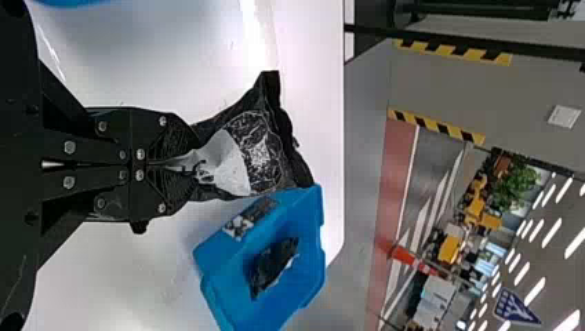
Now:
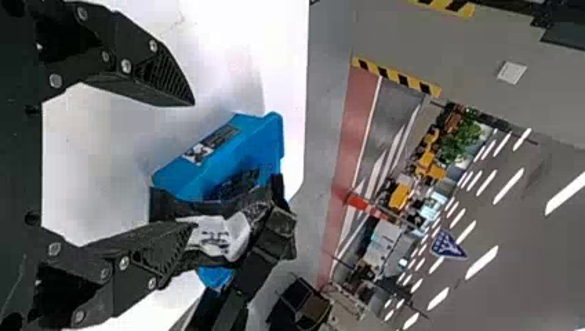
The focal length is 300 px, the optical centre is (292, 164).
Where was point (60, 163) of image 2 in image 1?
[110, 245]
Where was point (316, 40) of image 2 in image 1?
[351, 96]
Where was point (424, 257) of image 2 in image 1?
[486, 320]
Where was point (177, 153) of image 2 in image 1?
[217, 226]
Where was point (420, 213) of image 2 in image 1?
[475, 267]
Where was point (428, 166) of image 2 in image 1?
[479, 214]
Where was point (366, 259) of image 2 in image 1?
[416, 321]
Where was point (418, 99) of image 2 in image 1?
[461, 145]
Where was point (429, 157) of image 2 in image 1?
[479, 205]
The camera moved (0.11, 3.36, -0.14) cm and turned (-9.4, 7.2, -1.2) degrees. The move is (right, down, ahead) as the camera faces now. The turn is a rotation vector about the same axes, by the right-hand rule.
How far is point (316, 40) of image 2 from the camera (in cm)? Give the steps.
Match in image 1: (351, 96)
Lens distortion: small
With the camera's turn undone = (351, 96) rotated by (9.4, -7.2, 1.2) degrees = (317, 44)
Parallax in y = 44 − 40 = 4 px, too small to triangulate
Estimated depth ≈ 206.7 cm
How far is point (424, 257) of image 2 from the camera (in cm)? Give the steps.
Match in image 1: (486, 320)
Lens distortion: small
With the camera's turn undone = (486, 320) rotated by (9.4, -7.2, 1.2) degrees = (424, 257)
Parallax in x = 424 − 424 = 0 px, too small to triangulate
Estimated depth ≈ 825.0 cm
